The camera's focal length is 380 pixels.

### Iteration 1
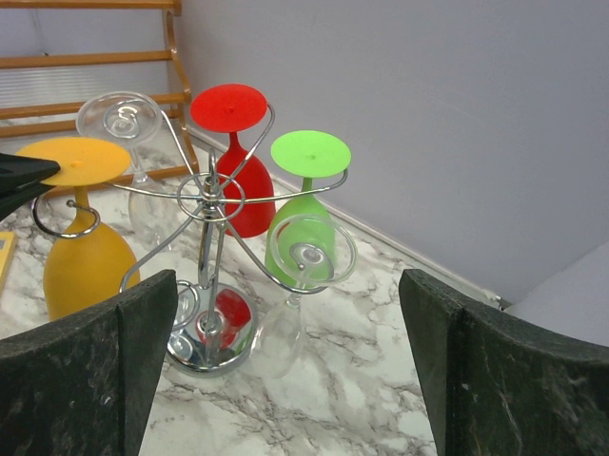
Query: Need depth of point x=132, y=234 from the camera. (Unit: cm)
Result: 64.4 cm
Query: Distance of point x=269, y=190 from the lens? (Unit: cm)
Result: 45.2 cm
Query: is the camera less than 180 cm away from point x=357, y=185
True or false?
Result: true

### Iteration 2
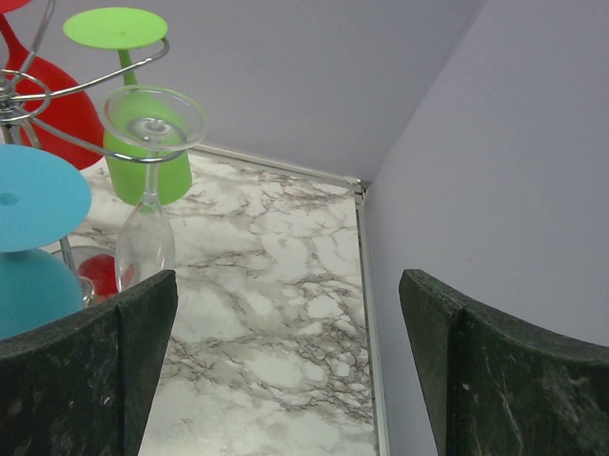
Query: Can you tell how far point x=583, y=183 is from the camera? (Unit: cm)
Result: 33.0 cm
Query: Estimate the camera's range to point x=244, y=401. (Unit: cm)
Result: 48.0 cm
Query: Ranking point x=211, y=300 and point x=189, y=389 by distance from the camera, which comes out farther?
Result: point x=211, y=300

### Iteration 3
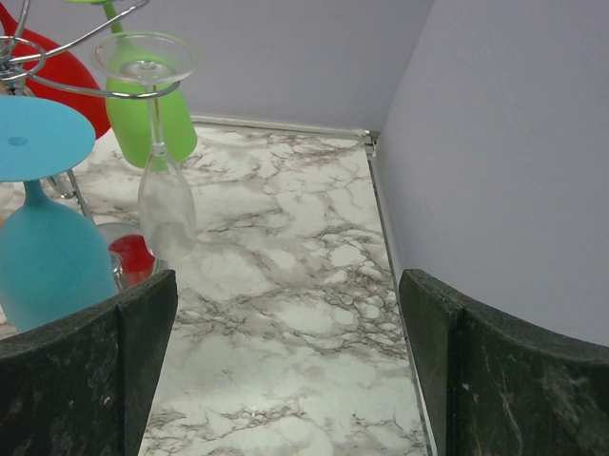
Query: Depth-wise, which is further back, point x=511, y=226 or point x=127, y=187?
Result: point x=127, y=187
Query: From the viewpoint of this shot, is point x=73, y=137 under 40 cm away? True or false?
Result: true
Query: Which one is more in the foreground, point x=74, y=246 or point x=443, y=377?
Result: point x=443, y=377
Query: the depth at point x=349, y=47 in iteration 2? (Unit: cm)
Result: 57.7 cm
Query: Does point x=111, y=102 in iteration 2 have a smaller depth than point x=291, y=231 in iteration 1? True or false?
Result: true
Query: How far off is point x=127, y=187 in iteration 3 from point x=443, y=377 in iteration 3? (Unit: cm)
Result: 60.5 cm
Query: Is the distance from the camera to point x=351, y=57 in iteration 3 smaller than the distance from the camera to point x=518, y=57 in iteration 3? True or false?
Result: false
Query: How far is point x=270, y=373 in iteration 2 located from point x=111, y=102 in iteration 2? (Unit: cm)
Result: 39.4 cm
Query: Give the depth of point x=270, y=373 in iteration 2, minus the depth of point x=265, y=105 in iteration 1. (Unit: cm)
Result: 14.6 cm
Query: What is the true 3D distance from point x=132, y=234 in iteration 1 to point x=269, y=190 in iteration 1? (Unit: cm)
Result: 32.3 cm
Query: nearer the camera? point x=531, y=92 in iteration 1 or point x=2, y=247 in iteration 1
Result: point x=531, y=92 in iteration 1
